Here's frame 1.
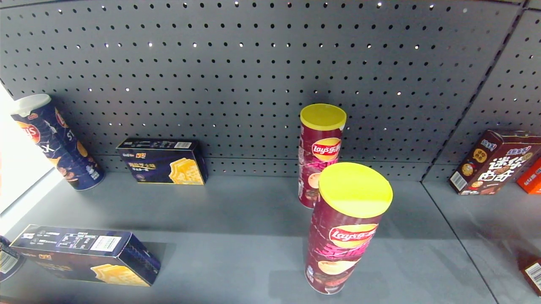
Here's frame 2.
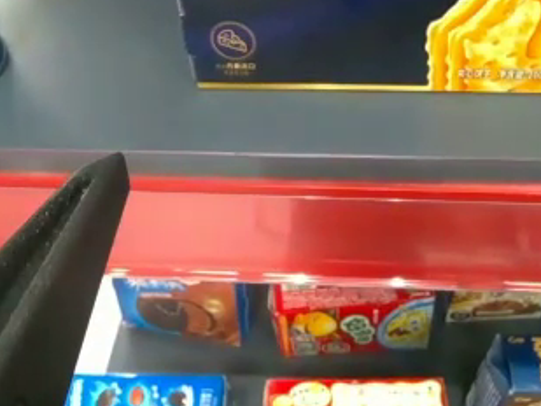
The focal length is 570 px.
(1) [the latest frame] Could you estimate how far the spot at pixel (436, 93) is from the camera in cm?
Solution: About 20.6 cm
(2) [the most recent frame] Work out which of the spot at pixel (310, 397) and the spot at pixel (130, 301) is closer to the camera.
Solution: The spot at pixel (310, 397)
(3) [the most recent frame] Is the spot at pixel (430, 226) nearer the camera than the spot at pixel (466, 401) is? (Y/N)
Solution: Y
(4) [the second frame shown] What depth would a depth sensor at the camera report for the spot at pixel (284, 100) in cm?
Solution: About 20.9 cm
